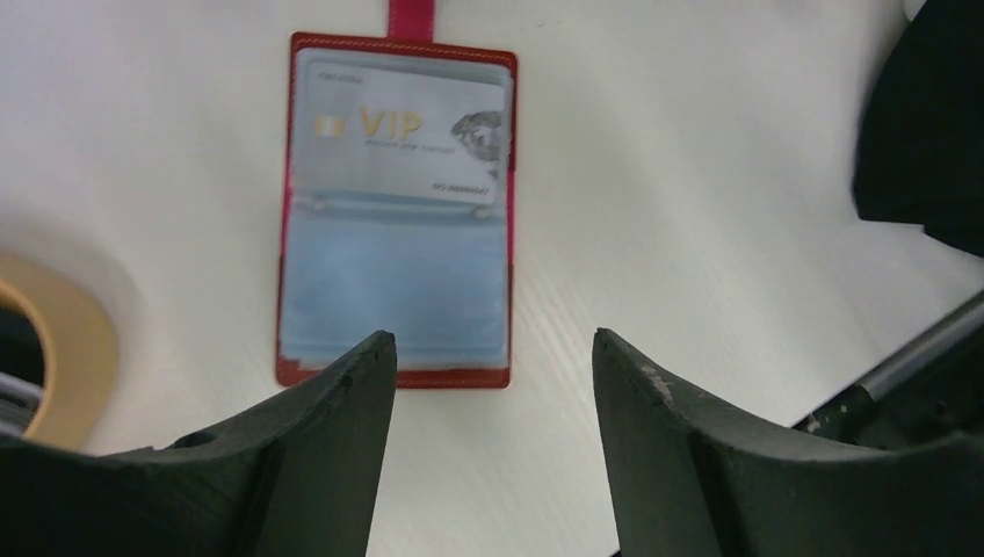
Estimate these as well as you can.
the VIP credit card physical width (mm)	55
